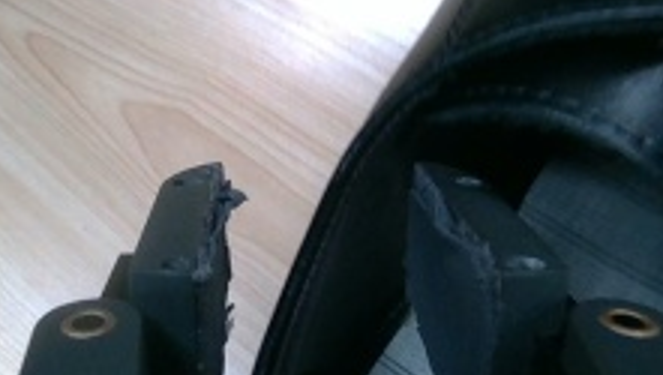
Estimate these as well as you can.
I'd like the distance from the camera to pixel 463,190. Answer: 3.6 inches.
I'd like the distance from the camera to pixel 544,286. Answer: 2.9 inches.
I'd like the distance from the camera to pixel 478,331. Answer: 3.1 inches.
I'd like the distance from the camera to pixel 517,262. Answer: 2.9 inches.
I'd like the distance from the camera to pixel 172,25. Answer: 8.9 inches.
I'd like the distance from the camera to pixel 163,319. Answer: 2.9 inches.
